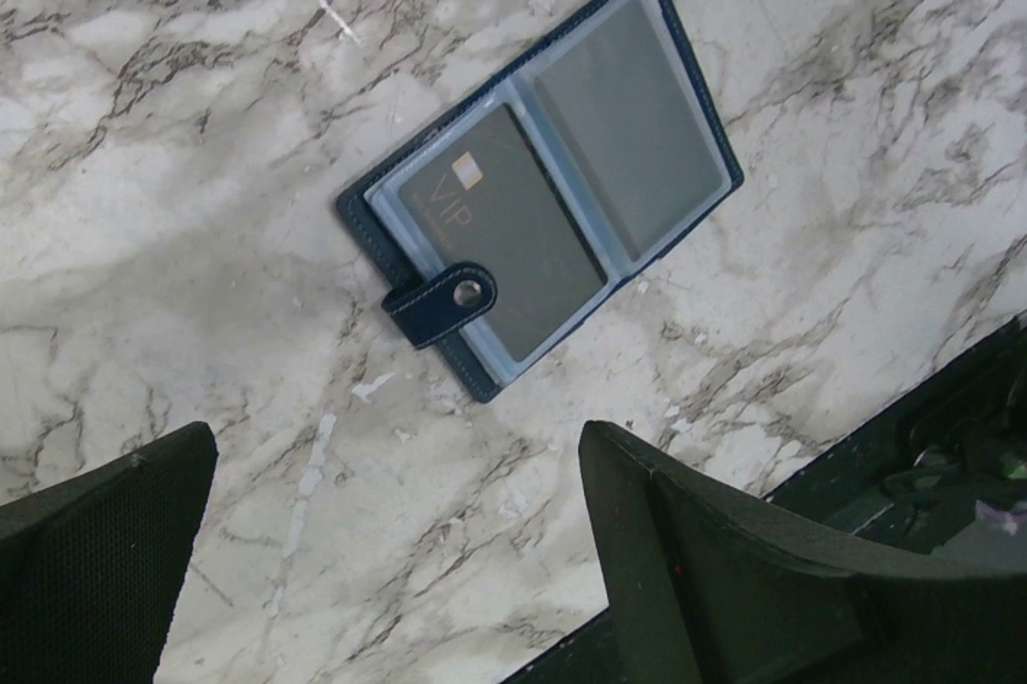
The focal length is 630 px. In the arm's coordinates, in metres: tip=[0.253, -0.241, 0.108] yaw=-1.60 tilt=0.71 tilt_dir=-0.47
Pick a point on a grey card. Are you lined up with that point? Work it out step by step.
Grey card: at (482, 204)
Where the gripper would land if lowered straight down: (314, 347)
Error right in the picture ≈ 0.062 m
Error up in the picture ≈ 0.052 m
Picture right, in the arm's axes = (cos(yaw), sin(yaw)) = (cos(-1.60), sin(-1.60)) = (-0.029, -1.000)
Picture up, in the arm's axes = (-sin(yaw), cos(yaw)) = (1.000, -0.029)
Move = error right × picture right + error up × picture up = 0.062 × (-0.029, -1.000) + 0.052 × (1.000, -0.029) = (0.050, -0.064) m
New position = tip + move = (0.253, -0.241) + (0.050, -0.064) = (0.303, -0.305) m
Length of the move = √(0.050² + (-0.064)²) = 0.081 m
Lined up (within 0.02 m)? 0.081 ≥ 0.02, so no
